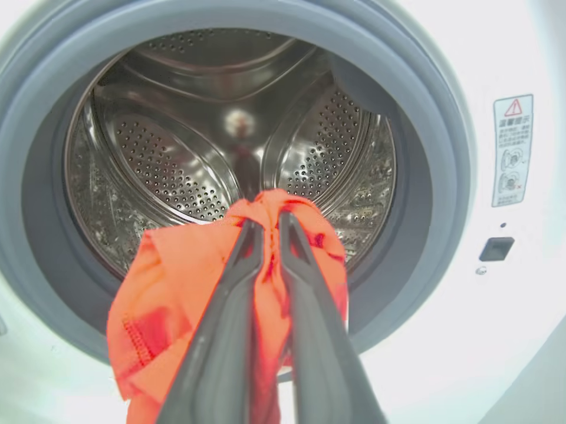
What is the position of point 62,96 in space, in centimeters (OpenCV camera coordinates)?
(-12.1, -6.4, 15.1)

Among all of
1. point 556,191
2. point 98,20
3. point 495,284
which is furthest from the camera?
point 495,284

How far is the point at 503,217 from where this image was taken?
0.216 m

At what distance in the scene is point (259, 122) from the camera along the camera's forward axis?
54.6 cm

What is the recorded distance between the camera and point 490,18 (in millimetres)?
144

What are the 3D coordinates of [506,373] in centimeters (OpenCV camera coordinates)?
(23.6, 17.1, 30.3)

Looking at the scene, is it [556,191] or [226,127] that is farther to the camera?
[226,127]

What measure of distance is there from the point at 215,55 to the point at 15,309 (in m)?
0.428

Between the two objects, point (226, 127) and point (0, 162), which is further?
point (226, 127)

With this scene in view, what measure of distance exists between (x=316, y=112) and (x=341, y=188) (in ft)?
0.544

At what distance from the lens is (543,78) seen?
0.531 ft

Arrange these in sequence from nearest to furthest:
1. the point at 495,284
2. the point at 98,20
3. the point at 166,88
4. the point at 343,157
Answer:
1. the point at 98,20
2. the point at 495,284
3. the point at 166,88
4. the point at 343,157

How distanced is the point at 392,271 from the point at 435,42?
0.184 m

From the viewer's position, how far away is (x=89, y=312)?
0.791ft

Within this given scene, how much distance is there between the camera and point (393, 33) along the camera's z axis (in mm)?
143

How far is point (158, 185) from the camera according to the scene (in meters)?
0.594

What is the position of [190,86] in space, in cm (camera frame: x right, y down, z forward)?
(-16.0, -21.9, 49.1)

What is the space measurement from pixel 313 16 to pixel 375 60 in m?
0.039

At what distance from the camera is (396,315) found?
258mm

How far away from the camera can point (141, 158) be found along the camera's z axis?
1.853 feet

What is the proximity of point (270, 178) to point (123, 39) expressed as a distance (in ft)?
1.560

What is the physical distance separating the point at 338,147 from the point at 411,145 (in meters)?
0.411
